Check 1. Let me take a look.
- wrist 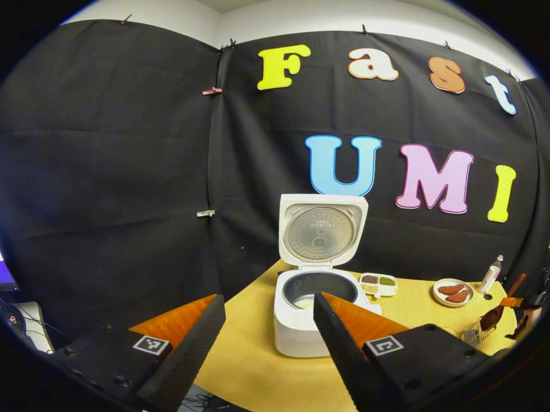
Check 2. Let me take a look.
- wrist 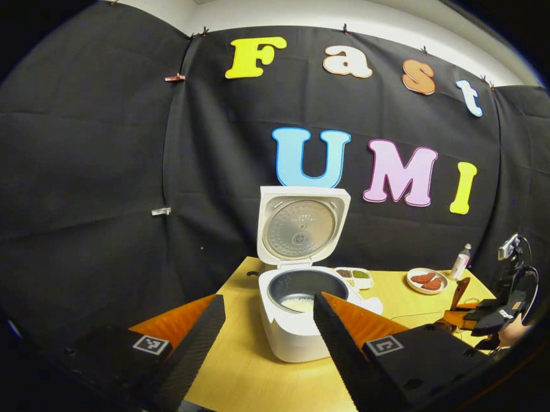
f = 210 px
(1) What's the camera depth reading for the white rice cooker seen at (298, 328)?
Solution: ~302 mm
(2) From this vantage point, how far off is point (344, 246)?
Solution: ~876 mm
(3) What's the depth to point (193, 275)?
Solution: ~980 mm
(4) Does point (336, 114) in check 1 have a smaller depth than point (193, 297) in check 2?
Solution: yes
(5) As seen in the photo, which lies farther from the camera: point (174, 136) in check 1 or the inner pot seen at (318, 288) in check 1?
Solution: point (174, 136) in check 1
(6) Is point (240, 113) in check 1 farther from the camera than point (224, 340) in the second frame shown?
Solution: yes
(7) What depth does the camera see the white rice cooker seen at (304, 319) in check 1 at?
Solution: ~353 mm
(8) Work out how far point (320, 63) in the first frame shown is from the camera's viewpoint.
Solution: ~735 mm
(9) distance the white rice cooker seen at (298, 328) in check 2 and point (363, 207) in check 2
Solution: ~678 mm
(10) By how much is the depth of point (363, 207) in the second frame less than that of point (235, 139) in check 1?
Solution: 138 mm
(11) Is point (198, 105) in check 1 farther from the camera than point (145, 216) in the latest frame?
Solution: yes
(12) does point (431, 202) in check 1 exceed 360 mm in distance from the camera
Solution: yes
